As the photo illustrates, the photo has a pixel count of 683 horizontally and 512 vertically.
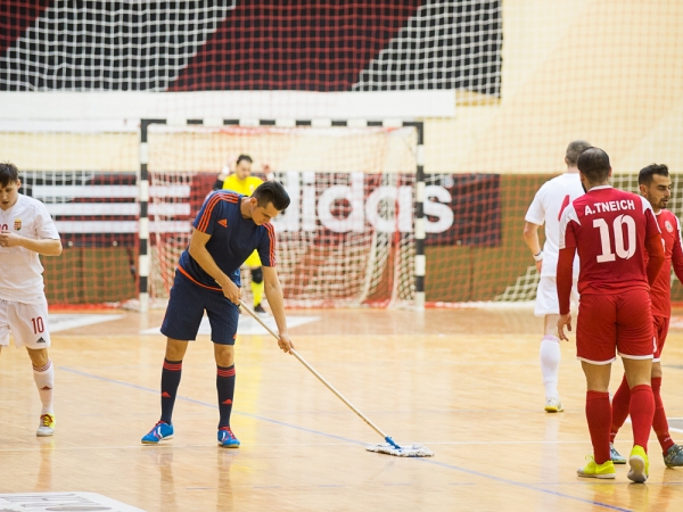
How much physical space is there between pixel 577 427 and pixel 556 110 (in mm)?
27815

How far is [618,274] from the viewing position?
12038 mm

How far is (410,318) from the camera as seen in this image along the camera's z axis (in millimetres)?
34437

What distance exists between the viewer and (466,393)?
768 inches

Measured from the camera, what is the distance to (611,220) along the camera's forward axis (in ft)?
39.4

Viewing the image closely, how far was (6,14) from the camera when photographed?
42097mm

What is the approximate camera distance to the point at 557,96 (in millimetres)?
43592

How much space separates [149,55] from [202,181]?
5447 mm

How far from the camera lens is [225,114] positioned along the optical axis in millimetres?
42907

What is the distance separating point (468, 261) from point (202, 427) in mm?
24069

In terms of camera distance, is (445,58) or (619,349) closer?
(619,349)

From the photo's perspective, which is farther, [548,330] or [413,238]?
[413,238]

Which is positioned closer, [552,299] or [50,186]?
[552,299]

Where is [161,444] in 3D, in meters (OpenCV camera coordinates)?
(-1.13, 1.18, 14.27)

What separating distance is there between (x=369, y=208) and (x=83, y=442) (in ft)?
81.3

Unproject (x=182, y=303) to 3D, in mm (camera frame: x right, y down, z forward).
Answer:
(-993, 295, 14227)

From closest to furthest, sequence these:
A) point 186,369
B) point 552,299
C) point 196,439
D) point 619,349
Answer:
point 619,349 < point 196,439 < point 552,299 < point 186,369

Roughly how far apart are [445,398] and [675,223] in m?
5.54

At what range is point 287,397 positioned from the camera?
18.7 metres

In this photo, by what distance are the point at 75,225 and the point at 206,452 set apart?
23.6 m

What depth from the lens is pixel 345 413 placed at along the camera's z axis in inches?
673

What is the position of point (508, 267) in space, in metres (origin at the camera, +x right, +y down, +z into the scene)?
(2.92, 0.21, 39.84)

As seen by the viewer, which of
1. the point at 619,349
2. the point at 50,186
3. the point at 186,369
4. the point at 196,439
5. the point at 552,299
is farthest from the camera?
the point at 50,186
